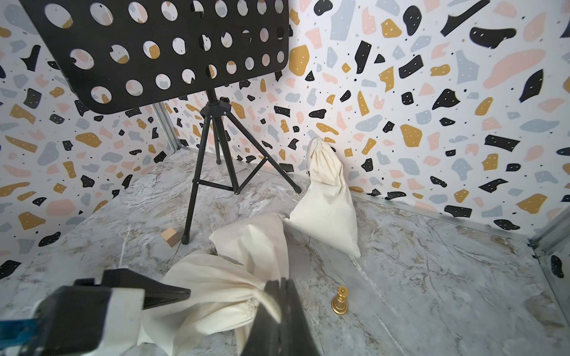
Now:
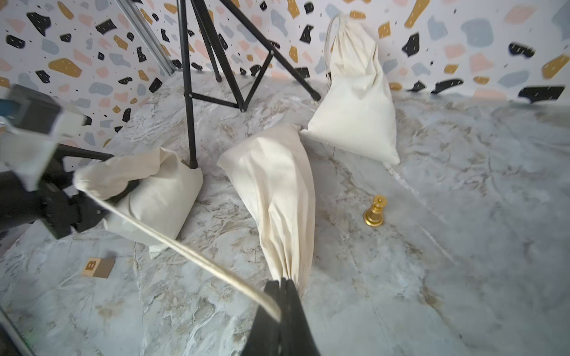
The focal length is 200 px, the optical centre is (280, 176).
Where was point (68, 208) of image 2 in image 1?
moved
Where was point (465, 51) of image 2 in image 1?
[404, 175]
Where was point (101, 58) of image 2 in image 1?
[121, 134]
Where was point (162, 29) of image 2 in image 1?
[178, 118]
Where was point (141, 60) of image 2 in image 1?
[153, 137]
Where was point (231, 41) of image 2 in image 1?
[234, 136]
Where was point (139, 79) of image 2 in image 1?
[147, 151]
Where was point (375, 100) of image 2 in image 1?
[340, 206]
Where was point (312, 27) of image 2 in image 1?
[297, 140]
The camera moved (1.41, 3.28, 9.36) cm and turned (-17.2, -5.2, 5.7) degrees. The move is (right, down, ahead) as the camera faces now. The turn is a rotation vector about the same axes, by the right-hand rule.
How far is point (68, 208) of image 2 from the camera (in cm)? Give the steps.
Same point in image 1: it moved, so can't triangulate
Depth ≈ 23.2 cm
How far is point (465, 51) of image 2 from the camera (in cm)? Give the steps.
Same point in image 1: (404, 175)
Lens distortion: small, but non-square pixels can throw off triangulation
Depth ≈ 38.2 cm
